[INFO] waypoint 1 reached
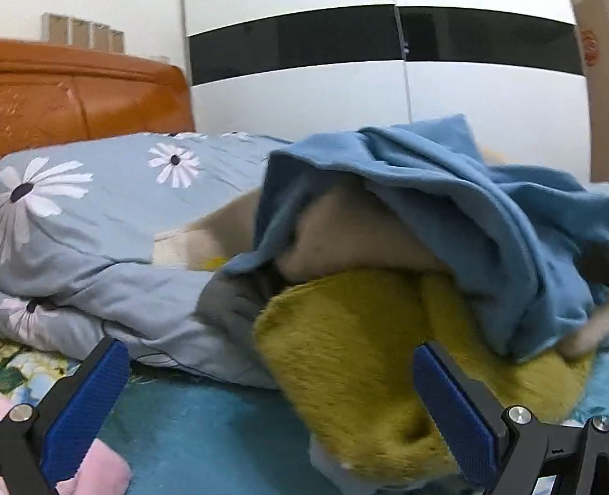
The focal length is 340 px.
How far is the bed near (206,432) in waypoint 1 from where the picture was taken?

About 10.1 in.

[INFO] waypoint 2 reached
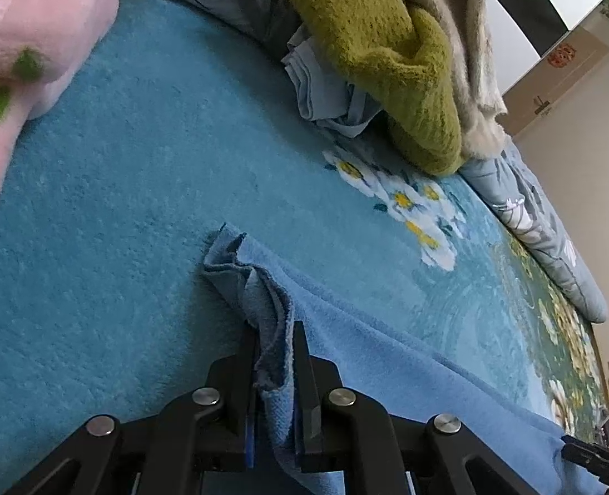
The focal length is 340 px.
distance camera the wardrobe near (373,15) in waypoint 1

It's roughly 52.0 in from the lens.

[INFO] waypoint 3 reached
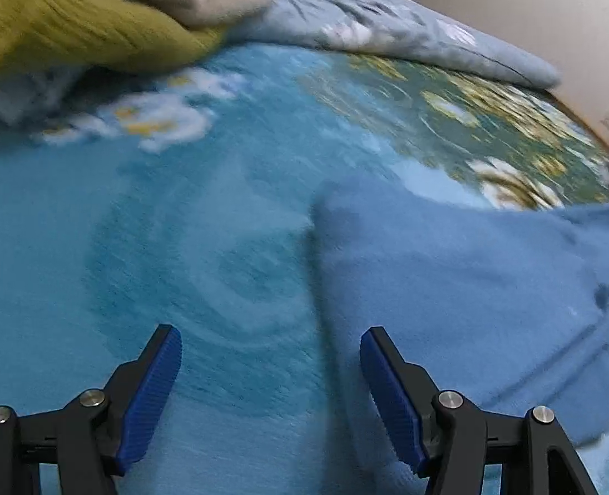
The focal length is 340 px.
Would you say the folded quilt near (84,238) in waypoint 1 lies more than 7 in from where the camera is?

yes

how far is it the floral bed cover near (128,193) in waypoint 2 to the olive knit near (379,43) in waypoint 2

Looks like 8.9 in.

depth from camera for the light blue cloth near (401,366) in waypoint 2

It's 6.9 in away.

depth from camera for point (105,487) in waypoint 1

Close to 6.3 in.

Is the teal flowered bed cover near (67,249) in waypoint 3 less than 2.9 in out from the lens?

no

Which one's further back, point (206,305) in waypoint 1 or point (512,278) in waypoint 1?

Point (206,305) in waypoint 1 is further away.

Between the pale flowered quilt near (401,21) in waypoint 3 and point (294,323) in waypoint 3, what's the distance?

roughly 24.2 in

